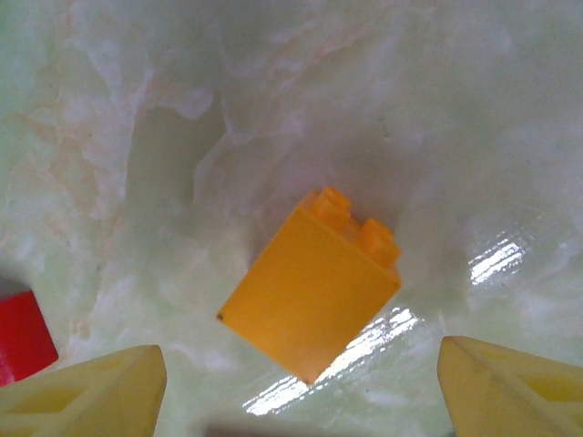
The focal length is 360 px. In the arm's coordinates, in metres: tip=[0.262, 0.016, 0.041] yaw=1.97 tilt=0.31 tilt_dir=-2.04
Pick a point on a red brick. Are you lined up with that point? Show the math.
Red brick: pixel (23, 337)
Where the gripper would land: (303, 349)
Gap right in the picture ≈ -0.115 m
Gap up in the picture ≈ -0.016 m, ignoring height (the point only appears above the landing spot because of the viewpoint)
Picture right, in the arm's axes = (cos(yaw), sin(yaw)) = (cos(1.97), sin(1.97)) = (-0.389, 0.921)
Picture up, in the arm's axes = (-sin(yaw), cos(yaw)) = (-0.921, -0.389)
Move = gap right × picture right + gap up × picture up = -0.115 × (-0.389, 0.921) + (-0.016) × (-0.921, -0.389) = (0.059, -0.100) m
Goal = tip + move = (0.262, 0.016) + (0.059, -0.100) = (0.321, -0.084) m
Length of the move = √(0.059² + (-0.100)²) = 0.116 m
Lined up (within 0.02 m)? 0.116 ≥ 0.02, so no
